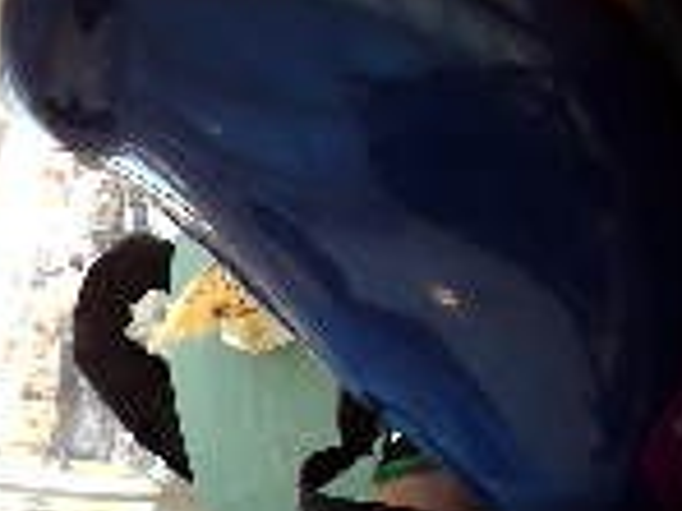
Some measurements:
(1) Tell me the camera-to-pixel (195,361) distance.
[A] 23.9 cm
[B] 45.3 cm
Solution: B
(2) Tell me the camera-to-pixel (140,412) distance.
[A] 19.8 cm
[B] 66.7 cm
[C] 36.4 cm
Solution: B
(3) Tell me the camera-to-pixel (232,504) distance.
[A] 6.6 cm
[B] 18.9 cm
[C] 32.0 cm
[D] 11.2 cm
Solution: C
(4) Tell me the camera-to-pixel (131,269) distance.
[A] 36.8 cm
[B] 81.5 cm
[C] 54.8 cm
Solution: B
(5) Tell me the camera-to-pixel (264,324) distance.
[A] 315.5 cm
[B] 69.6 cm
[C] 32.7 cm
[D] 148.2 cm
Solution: C
